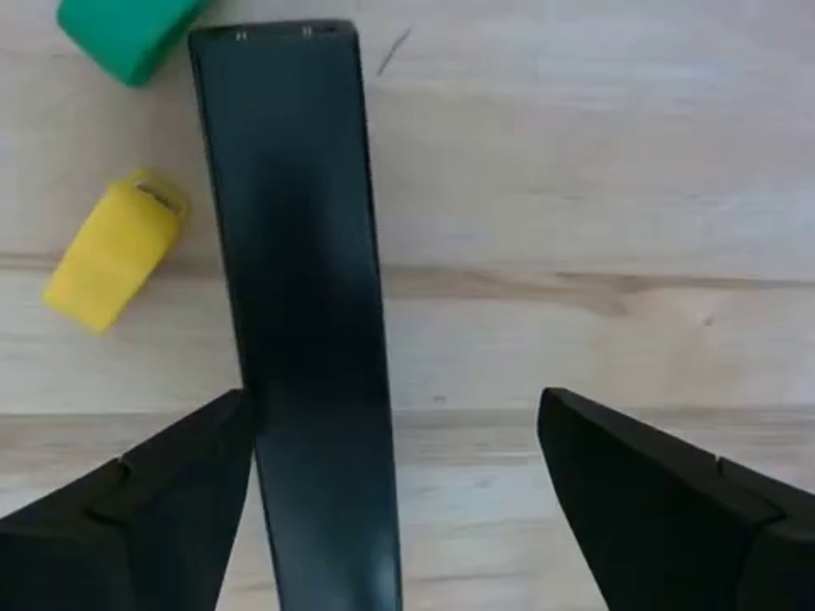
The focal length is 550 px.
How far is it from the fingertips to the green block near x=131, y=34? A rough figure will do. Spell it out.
Four inches.
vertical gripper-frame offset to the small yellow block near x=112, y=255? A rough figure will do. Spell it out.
Up one inch.
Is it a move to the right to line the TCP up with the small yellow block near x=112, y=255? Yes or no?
No.
